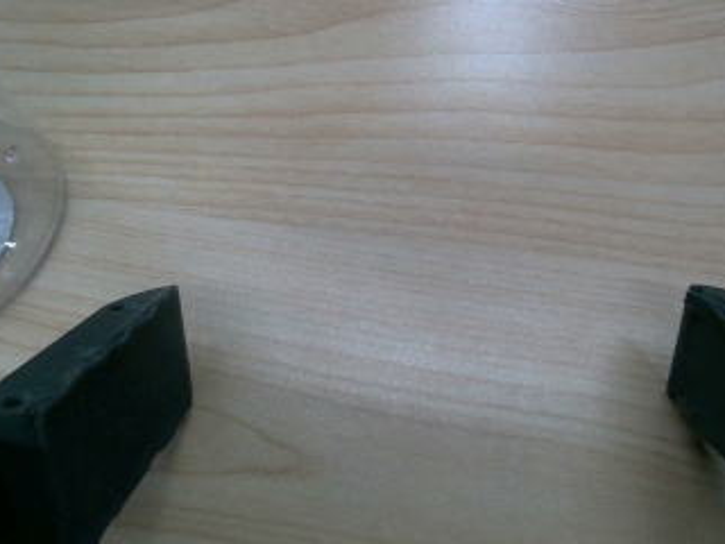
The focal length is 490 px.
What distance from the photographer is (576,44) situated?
0.143 meters

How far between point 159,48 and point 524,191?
114 mm

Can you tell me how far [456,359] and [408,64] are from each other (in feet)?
0.288

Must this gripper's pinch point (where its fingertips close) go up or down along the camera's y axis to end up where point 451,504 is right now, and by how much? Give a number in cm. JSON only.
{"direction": "down", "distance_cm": 3.4}

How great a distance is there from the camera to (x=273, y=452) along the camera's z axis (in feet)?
0.314

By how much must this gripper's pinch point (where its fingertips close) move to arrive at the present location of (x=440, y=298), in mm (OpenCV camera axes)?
(3, -3, -3)

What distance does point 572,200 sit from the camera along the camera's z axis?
119 mm

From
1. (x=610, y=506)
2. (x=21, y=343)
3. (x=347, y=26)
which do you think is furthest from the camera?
(x=347, y=26)

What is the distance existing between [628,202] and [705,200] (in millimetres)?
20

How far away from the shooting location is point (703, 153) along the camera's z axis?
0.124 metres

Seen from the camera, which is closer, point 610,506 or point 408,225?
point 610,506

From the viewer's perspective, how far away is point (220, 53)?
147mm

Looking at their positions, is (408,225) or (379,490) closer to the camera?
(379,490)

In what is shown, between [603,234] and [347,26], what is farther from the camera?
[347,26]

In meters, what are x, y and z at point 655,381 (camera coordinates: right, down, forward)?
(0.061, 0.023, 0.098)

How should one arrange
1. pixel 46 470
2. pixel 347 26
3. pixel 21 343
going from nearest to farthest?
pixel 46 470 < pixel 21 343 < pixel 347 26

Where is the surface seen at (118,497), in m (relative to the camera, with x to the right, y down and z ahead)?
(-0.034, 0.031, 0.069)

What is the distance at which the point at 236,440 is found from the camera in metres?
0.097

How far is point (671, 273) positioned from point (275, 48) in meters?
0.123

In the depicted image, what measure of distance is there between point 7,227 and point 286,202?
6.6cm

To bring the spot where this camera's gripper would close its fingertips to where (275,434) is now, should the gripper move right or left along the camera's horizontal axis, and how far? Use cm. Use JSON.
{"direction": "left", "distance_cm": 3.1}

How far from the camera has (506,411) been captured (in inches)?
3.82

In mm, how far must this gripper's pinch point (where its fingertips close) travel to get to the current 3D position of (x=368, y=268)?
16

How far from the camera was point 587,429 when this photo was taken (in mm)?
95

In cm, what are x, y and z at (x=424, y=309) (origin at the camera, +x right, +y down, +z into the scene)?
(1.4, 0.8, 10.8)

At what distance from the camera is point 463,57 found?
14.2 cm
